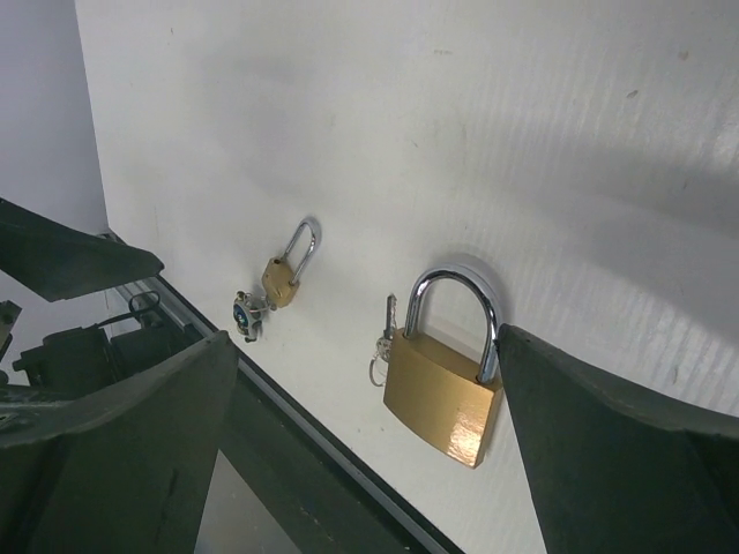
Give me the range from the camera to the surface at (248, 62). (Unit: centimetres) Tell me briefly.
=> The z-distance from the camera to the surface at (248, 62) is 31.2 centimetres.
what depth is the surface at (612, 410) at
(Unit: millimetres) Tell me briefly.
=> In this image, the depth of the surface at (612, 410) is roughly 79 millimetres.
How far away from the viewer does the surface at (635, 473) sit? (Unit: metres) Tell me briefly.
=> Seen from the camera, the surface at (635, 473) lies at a depth of 0.073 metres.
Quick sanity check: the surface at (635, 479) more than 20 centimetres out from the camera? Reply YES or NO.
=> NO
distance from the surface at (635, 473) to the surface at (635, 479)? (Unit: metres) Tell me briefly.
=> The surface at (635, 473) and the surface at (635, 479) are 0.001 metres apart.
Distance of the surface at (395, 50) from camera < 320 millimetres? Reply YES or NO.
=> YES
